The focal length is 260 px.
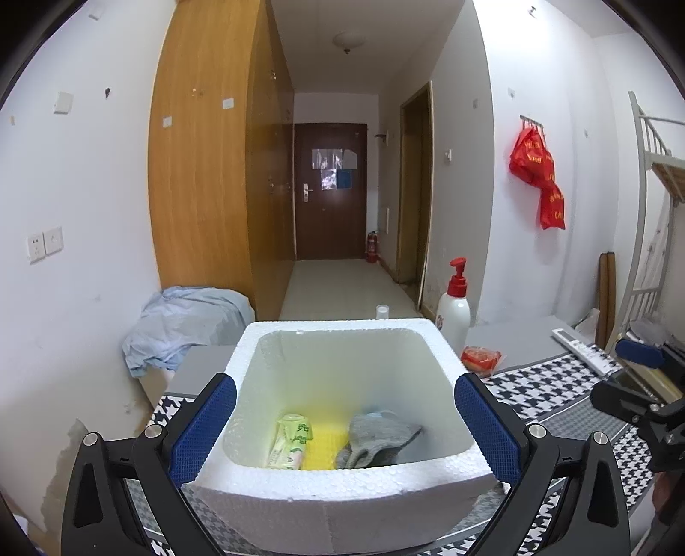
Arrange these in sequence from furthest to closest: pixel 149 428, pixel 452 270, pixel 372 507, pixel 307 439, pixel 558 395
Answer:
pixel 452 270, pixel 558 395, pixel 307 439, pixel 372 507, pixel 149 428

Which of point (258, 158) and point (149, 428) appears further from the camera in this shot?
point (258, 158)

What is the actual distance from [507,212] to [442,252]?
26.79 inches

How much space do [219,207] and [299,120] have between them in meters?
2.81

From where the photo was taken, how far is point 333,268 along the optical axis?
3486mm

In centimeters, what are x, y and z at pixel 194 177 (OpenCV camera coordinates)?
(-75.8, -60.5, 107.6)

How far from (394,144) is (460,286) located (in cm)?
291.8

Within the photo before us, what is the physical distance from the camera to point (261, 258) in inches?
60.86

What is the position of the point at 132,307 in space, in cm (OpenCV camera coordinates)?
(-103.4, 4.9, 97.5)

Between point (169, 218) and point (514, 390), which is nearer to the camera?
point (514, 390)

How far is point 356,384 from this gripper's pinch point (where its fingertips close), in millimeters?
140

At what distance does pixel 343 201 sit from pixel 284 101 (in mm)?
1727

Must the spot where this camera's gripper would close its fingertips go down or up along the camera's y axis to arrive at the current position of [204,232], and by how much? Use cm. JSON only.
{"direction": "up", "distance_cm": 37.2}

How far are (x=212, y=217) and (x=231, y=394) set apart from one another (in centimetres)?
131.7

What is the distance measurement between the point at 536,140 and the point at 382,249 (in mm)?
2676

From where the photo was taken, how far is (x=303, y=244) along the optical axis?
3.79m

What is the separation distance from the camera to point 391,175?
289.4cm

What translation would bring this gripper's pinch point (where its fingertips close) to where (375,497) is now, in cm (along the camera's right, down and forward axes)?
(1.4, 5.5, -3.8)

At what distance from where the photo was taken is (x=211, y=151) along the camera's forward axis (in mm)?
1038

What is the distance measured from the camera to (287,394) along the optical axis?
254 mm

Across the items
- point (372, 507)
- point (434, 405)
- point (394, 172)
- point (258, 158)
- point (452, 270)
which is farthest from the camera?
point (394, 172)

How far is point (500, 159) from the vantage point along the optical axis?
3.541 feet

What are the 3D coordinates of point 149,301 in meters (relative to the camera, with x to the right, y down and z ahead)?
(-1.052, 0.022, 1.139)

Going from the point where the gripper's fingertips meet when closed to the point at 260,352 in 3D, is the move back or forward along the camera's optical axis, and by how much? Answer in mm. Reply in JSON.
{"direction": "forward", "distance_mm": 88}

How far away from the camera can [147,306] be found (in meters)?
1.10

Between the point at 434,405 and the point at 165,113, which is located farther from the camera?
the point at 165,113

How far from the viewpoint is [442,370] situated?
0.18 metres
